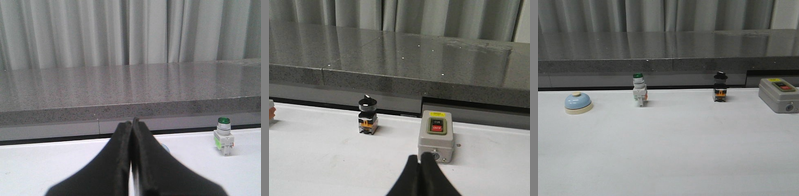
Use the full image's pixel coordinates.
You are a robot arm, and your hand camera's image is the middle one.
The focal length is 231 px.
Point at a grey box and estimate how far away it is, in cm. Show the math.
Location: (435, 136)
Edges: (419, 135), (453, 137)
Span in pixels = sqrt((453 - 419)**2 + (137 - 135)**2) = 34 px
True span ~ 5.7 cm
Distance = focal length * true span / span in pixels = 231 * 5.7 / 34 = 38.7 cm
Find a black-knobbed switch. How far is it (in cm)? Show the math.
Location: (367, 114)
Edges: (367, 95), (368, 133)
Span in pixels = sqrt((368 - 367)**2 + (133 - 95)**2) = 38 px
True span ~ 7.7 cm
Distance = focal length * true span / span in pixels = 231 * 7.7 / 38 = 46.8 cm
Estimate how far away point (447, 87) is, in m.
0.489
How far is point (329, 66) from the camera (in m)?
0.530
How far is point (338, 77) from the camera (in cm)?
50.8
